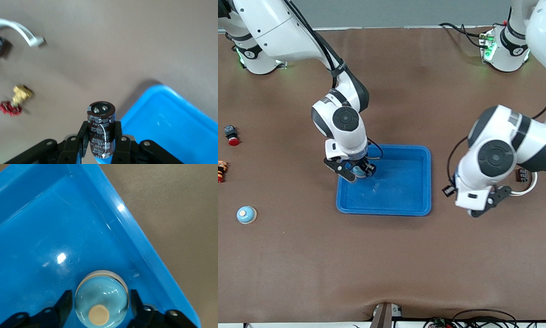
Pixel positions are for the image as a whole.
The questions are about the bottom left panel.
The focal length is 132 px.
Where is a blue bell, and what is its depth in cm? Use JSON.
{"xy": [102, 302], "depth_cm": 12.7}
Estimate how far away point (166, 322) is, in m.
0.100
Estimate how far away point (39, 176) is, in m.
0.140
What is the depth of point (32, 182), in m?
0.141
